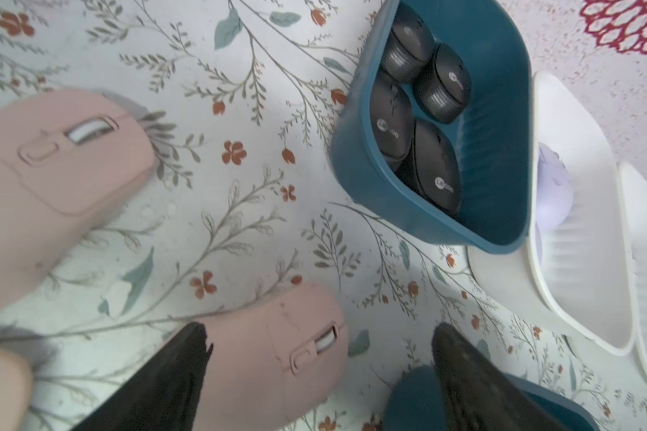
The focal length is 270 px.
**Question:** How does the arm need to move the fingertips, in the gripper frame, to reach the pink mouse @ (40, 169) in cm? Return JSON. Count right and down and forward as positive.
**Answer:** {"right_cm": -11.7, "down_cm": -4.4, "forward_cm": 4.0}

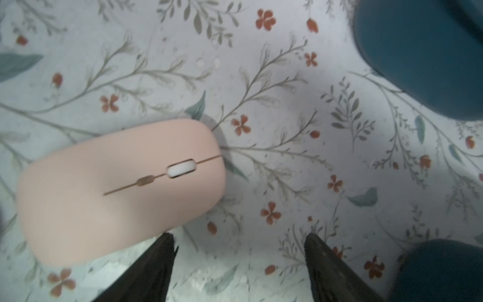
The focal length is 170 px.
**Question:** How does the arm need to move the fingertips, in the gripper frame, to reach the paler mouse in cm? Return JSON. Positive means right and down and forward.
**Answer:** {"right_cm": -6.5, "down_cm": -2.9, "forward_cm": 1.1}

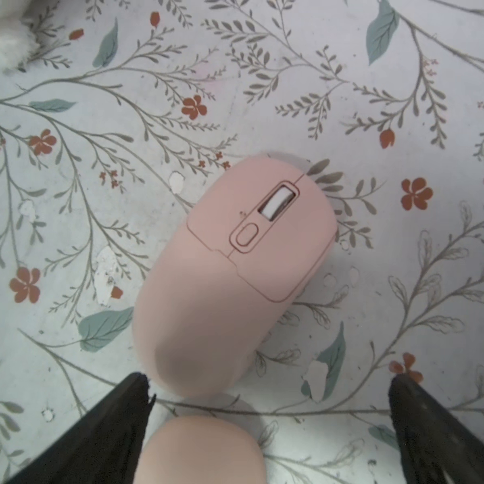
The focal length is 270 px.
**Question:** How does the arm need to move the fingertips, in the gripper frame, to reach the pink mouse in cm? Return JSON. Use signs: + is right and down and forward.
**Answer:** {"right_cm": -1.2, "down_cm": -3.4, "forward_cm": 2.6}

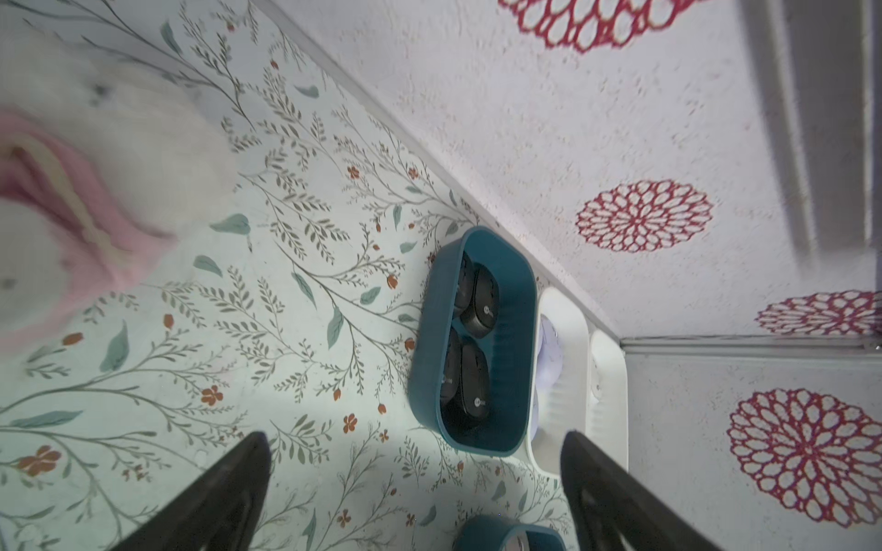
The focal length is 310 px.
**Question:** How does the arm need to move the fingertips, in the gripper frame, to reach the fluffy white plush toy in cm? Return JSON. Use signs: + is right and down and forward.
**Answer:** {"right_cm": -14.9, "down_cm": -6.3, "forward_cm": 9.5}

